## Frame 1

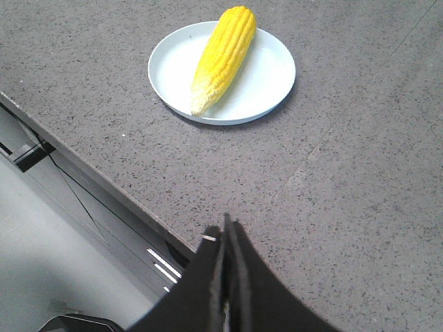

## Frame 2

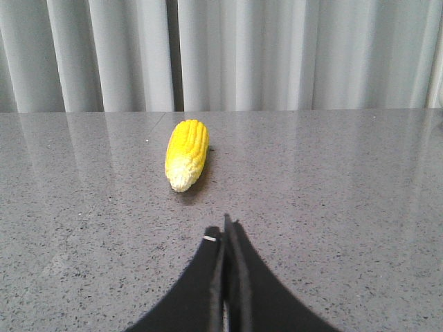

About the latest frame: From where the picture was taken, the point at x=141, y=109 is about 30.8 inches away.
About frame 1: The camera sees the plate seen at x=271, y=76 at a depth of 17.4 inches.
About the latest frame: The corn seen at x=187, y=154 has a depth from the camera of 14.8 inches.
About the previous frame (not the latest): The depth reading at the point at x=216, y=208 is 13.3 inches.
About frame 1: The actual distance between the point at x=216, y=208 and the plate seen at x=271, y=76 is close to 7.9 inches.
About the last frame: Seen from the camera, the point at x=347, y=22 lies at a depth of 26.5 inches.
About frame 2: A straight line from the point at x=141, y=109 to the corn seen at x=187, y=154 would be 17.4 inches long.
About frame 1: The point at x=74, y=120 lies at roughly 15.6 inches from the camera.
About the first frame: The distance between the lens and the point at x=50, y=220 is 48.4 inches.
